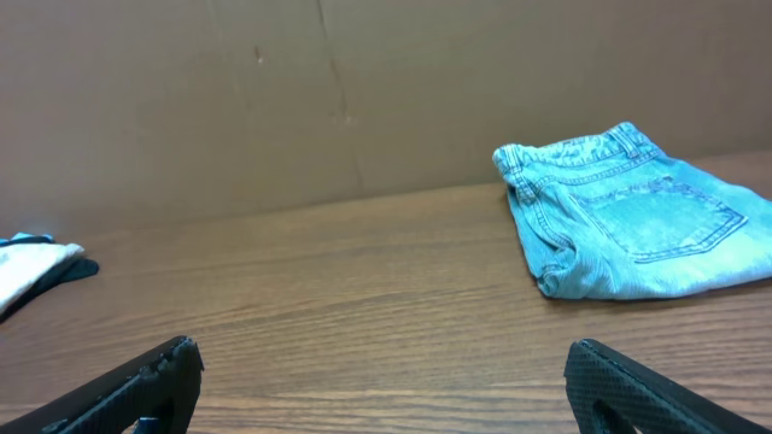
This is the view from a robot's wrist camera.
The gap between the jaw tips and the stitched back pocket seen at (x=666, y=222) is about 40.2 cm.
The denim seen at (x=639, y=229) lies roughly 38.6 cm from the fingertips.
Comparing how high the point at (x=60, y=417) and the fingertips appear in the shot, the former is lower.
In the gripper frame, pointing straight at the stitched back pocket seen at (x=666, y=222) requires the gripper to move down.
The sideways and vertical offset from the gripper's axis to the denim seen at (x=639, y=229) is 25.2 cm right and 10.1 cm down.
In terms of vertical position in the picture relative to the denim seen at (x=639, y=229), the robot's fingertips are further down.
